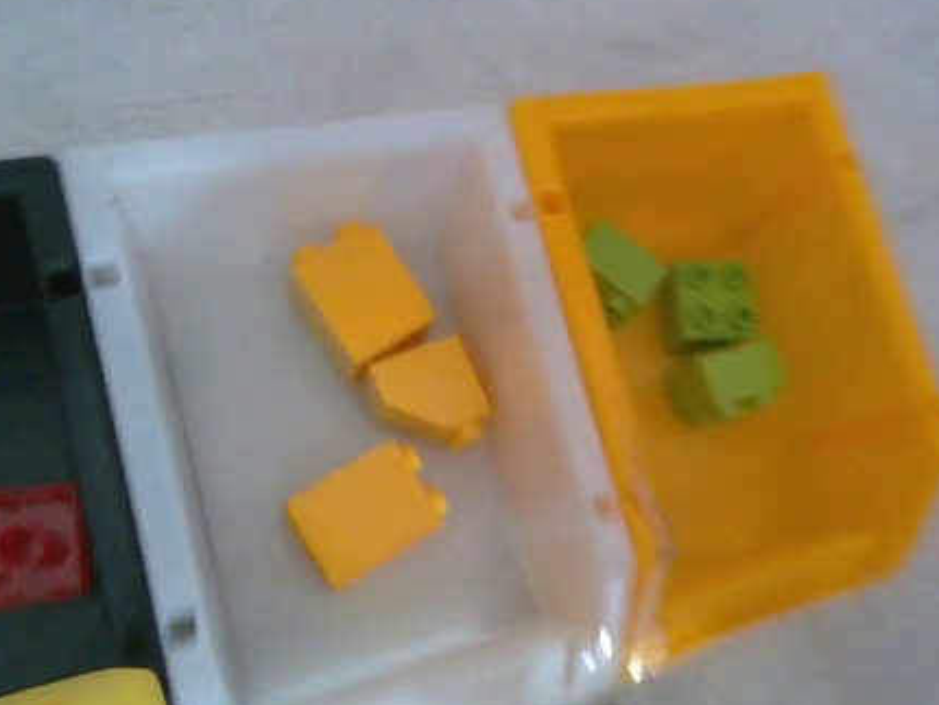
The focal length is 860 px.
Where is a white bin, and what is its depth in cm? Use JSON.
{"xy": [127, 365], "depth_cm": 20.9}
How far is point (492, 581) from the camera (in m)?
0.301
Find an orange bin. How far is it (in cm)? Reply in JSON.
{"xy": [896, 409], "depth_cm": 28.9}
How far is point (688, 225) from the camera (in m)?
0.351
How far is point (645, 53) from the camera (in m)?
0.371
